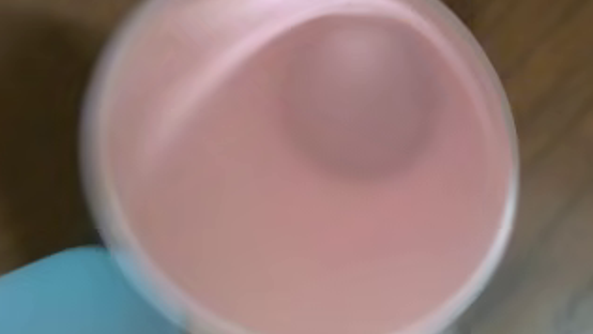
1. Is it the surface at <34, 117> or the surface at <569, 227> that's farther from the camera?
The surface at <34, 117>
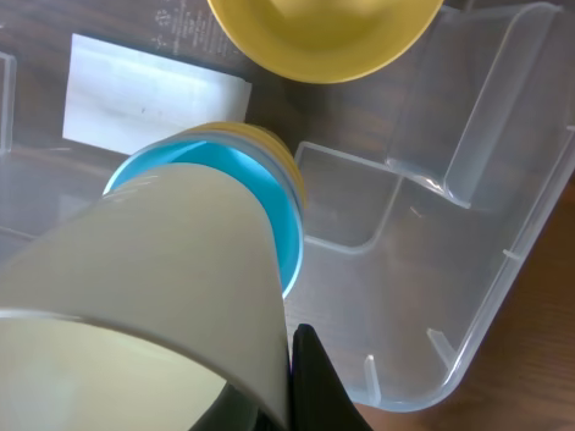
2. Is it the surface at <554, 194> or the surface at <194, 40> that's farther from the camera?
The surface at <194, 40>
